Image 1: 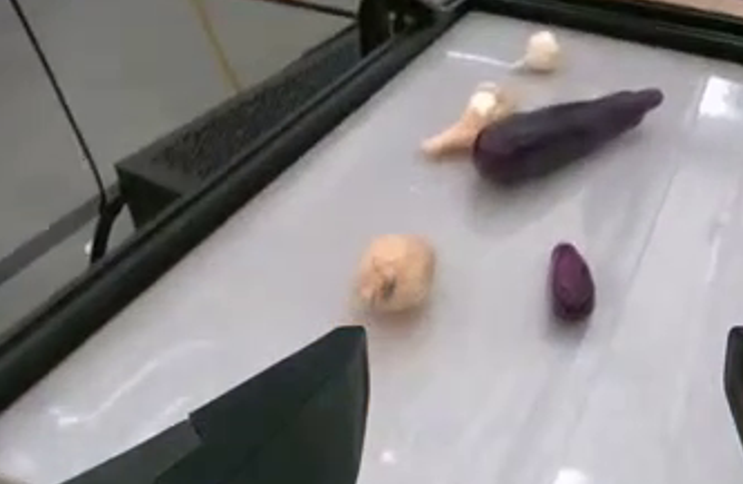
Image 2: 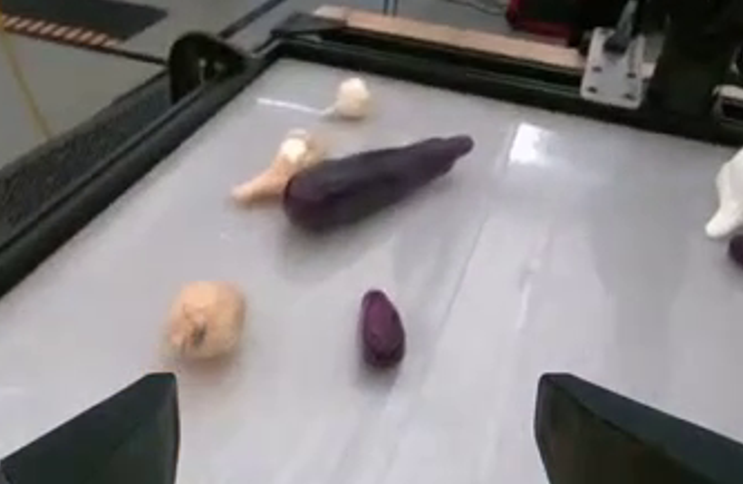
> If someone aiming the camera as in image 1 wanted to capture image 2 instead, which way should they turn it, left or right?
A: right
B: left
A
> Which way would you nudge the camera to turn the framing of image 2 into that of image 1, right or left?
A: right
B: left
B
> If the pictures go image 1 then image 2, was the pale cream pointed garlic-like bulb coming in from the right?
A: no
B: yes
B
